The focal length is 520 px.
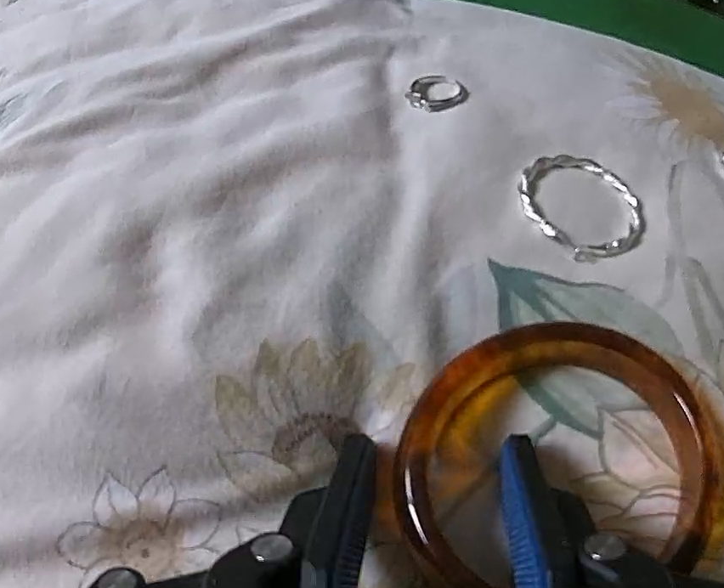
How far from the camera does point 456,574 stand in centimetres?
9.1

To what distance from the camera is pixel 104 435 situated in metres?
0.106

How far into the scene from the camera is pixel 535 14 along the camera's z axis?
0.226 m

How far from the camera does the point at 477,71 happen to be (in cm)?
18.6

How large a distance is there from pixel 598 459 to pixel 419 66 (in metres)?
0.153

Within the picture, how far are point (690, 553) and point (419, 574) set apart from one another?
0.199 ft

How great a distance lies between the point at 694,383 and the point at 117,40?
263 mm

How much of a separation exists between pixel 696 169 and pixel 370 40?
13.8 centimetres

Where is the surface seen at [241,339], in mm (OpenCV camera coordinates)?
(-28, 10, 120)

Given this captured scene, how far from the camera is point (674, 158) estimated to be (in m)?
0.161

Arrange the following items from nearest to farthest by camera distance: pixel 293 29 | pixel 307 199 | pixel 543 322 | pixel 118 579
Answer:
pixel 118 579 < pixel 543 322 < pixel 307 199 < pixel 293 29

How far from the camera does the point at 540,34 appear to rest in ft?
0.693

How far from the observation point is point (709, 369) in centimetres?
11.5

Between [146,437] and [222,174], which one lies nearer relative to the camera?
[146,437]

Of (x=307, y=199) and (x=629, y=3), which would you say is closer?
(x=307, y=199)

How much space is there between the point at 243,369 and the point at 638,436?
9.3cm

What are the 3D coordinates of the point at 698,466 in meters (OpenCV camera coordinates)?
(0.077, 0.040, 0.098)

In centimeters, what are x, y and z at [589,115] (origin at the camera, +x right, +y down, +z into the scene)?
(8.2, -6.7, 17.2)

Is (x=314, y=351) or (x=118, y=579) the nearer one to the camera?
(x=118, y=579)

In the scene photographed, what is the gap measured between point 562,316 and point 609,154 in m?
0.073

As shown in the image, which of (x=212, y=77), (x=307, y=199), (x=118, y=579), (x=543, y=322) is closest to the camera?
(x=118, y=579)

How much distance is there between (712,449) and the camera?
0.326 ft

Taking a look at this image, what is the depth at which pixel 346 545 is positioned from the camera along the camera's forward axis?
79 mm
